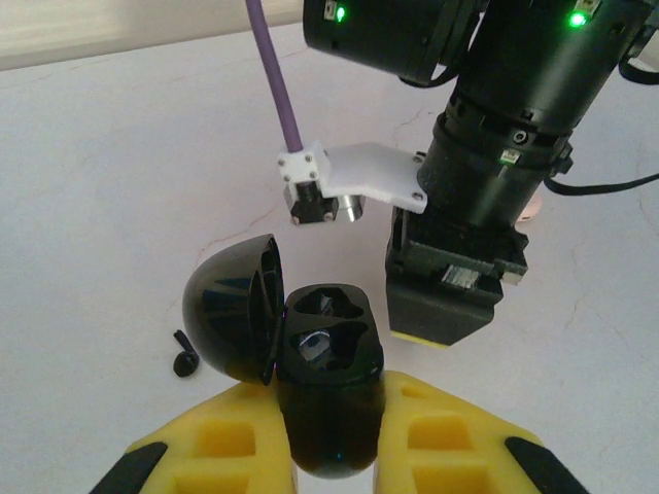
Question: Say how much deeper the tiny black earbud at x=183, y=355 sits than the black charging case at x=330, y=391.
Answer: ~0.19 m

Question: Say how much deeper the surface at x=214, y=169 sits than the surface at x=249, y=403.
Answer: ~0.29 m

Question: Say how much deeper the surface at x=210, y=86 sits than the surface at x=595, y=451.
Answer: ~0.17 m

Question: Say how much deeper the surface at x=580, y=168 sits than the surface at x=608, y=397.
Answer: ~0.15 m

Question: depth from camera for the surface at x=253, y=292
Answer: ~0.08 m

Question: Distance of the black charging case at x=330, y=391 relative to the tiny black earbud at x=183, y=355?
Answer: ~0.22 m

